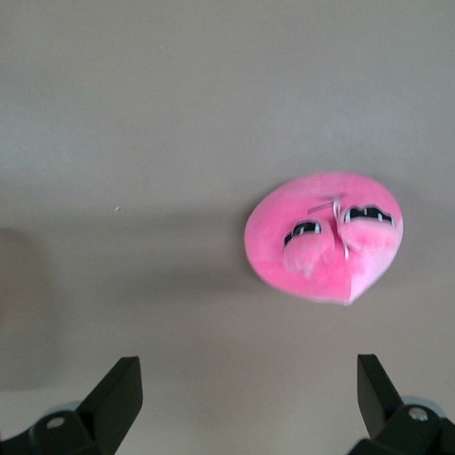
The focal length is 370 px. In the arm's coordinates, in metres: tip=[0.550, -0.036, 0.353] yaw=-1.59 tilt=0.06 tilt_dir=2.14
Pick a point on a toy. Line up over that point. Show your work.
Toy: at (323, 236)
Where the gripper would land: (272, 252)
Gap right in the image ≈ 0.048 m
Gap up in the image ≈ 0.028 m
Image right, in the arm's axes = (cos(yaw), sin(yaw)) = (cos(-1.59), sin(-1.59)) = (-0.019, -1.000)
Image up, in the arm's axes = (-sin(yaw), cos(yaw)) = (1.000, -0.019)
Move = gap right × image right + gap up × image up = 0.048 × (-0.019, -1.000) + 0.028 × (1.000, -0.019) = (0.027, -0.049) m
Target = tip + move = (0.550, -0.036) + (0.027, -0.049) = (0.577, -0.085) m
Length of the move = √(0.027² + (-0.049)²) = 0.056 m
Lined up before the move (within 0.02 m)? 0.056 ≥ 0.02, so no
